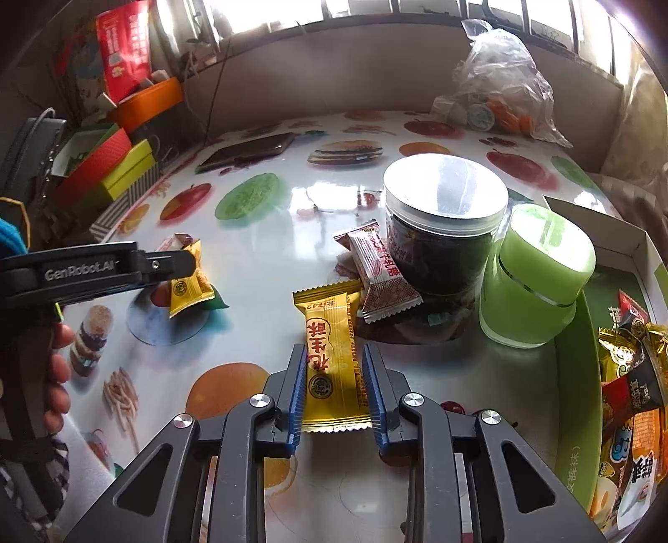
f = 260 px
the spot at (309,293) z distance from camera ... 14.2 cm.
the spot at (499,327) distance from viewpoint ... 11.0 cm.
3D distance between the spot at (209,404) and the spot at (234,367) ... 2.8 cm.
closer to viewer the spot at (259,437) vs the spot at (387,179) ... The spot at (259,437).
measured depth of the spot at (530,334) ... 9.8 cm.
